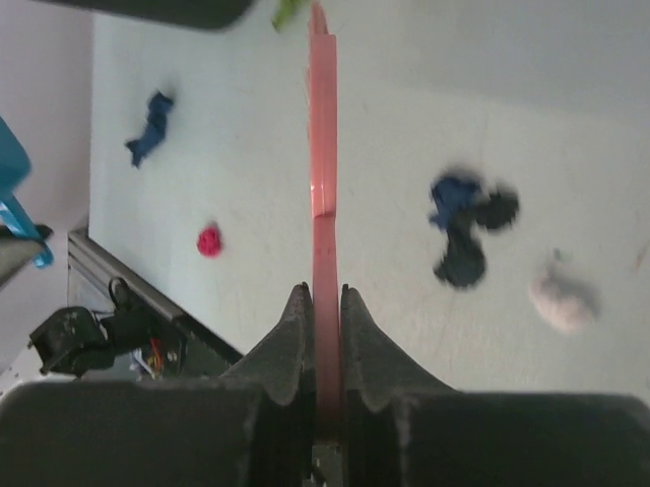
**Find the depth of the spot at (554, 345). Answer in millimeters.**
About 313 mm.

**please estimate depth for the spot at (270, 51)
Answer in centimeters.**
The spot at (270, 51) sits about 45.5 cm away.

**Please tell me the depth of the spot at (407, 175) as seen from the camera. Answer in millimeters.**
Around 371 mm.

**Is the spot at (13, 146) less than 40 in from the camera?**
Yes

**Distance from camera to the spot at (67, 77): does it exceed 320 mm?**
Yes

